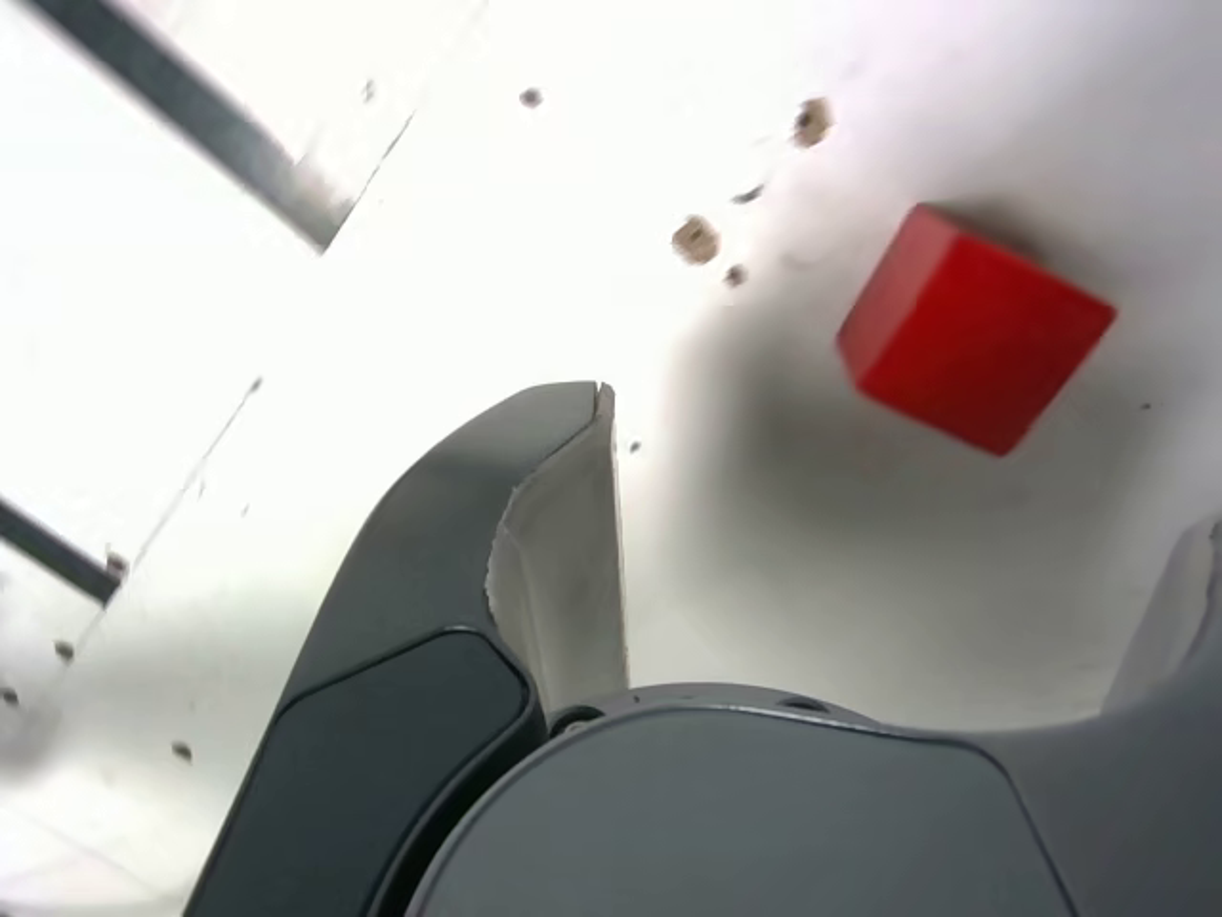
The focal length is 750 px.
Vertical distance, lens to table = 8.1 in
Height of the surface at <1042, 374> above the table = 1.6 in
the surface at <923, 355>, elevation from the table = 1.6 in
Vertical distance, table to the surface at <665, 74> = 0.0 in
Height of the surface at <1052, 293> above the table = 1.6 in
